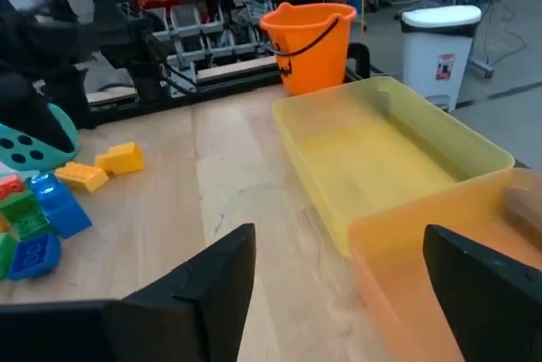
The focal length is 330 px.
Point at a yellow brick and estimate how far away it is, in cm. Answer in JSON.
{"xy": [83, 177], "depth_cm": 42.2}
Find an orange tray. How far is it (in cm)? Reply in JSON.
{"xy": [509, 209], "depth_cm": 31.0}
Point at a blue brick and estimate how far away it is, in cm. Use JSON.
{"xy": [36, 256], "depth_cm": 31.8}
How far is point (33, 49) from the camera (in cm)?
34.5
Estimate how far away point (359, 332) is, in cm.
25.6
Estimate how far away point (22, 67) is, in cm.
33.8
